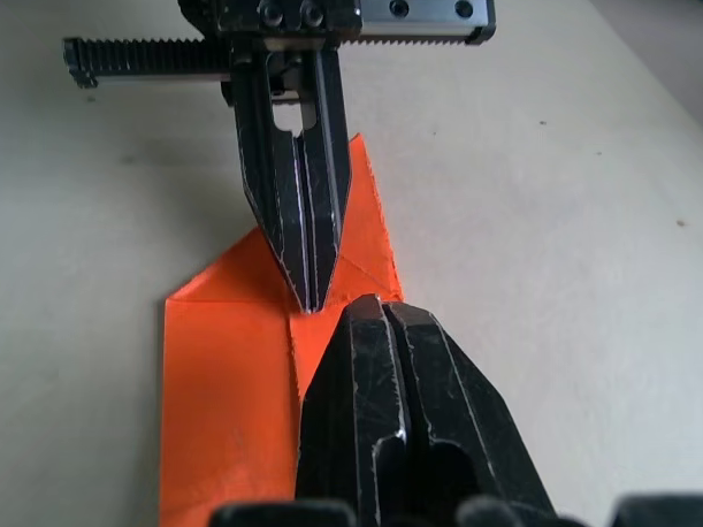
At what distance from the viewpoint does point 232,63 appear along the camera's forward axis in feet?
0.412

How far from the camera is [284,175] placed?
129mm

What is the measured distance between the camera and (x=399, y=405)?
6.2 centimetres

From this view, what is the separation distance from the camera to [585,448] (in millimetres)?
133

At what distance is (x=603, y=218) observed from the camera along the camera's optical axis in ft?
0.630

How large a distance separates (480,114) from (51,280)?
0.189 m

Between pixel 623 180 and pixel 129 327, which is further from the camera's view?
pixel 623 180

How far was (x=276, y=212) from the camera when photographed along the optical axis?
0.425 feet

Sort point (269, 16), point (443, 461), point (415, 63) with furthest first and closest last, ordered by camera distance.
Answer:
point (415, 63)
point (269, 16)
point (443, 461)

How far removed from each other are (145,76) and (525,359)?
0.482ft

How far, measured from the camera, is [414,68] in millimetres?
225

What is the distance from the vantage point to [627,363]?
154mm

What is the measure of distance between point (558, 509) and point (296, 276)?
9.7cm

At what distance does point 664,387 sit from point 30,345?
0.197 meters

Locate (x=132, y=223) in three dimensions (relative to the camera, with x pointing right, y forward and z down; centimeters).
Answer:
(-7.2, 14.7, -1.3)

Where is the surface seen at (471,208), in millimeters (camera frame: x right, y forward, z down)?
(48, 178, -22)

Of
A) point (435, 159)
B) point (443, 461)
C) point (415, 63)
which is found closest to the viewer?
point (443, 461)

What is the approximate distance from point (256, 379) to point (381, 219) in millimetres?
72

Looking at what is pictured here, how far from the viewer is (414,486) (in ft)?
0.204

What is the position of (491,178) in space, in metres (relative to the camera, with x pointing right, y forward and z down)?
(0.060, 0.191, -0.036)

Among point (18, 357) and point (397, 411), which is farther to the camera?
point (18, 357)

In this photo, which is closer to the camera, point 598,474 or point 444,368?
point 444,368

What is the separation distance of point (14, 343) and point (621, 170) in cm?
24.9
